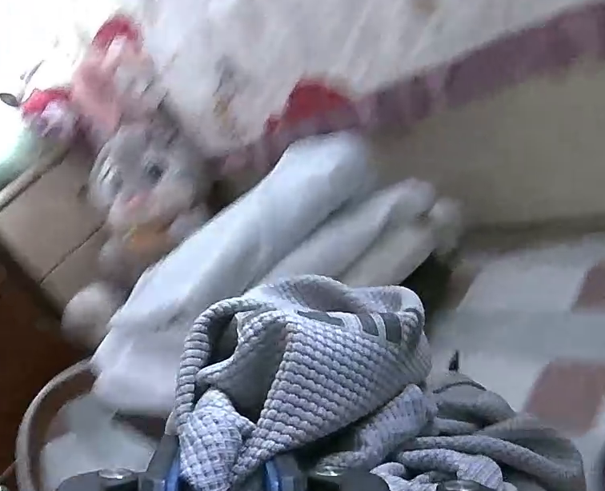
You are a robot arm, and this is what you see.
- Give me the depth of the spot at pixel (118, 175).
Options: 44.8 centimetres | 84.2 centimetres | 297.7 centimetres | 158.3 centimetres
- 84.2 centimetres
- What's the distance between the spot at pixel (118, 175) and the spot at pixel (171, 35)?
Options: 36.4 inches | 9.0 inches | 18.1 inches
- 9.0 inches
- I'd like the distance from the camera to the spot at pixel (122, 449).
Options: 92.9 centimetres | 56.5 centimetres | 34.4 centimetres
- 56.5 centimetres
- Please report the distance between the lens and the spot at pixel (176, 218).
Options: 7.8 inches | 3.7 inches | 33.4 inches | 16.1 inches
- 33.4 inches
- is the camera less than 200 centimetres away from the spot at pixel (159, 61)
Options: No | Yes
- Yes
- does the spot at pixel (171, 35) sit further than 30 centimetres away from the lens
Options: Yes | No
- Yes
